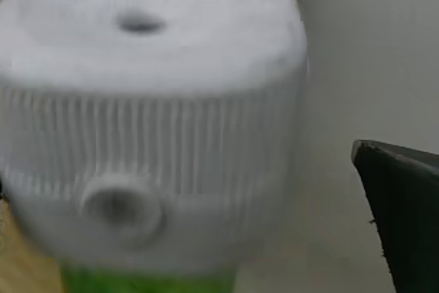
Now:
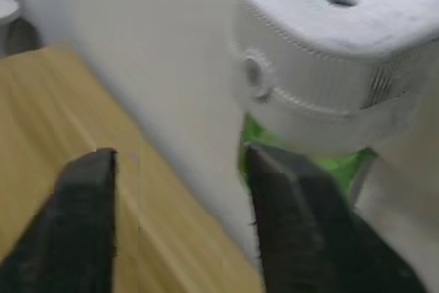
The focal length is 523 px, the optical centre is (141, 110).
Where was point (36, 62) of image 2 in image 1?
out of view
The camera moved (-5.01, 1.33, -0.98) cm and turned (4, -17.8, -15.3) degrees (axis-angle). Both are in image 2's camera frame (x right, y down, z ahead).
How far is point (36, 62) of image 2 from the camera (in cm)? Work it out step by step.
Same point in image 1: out of view, so can't triangulate
Depth by eye ≈ 62.2 cm
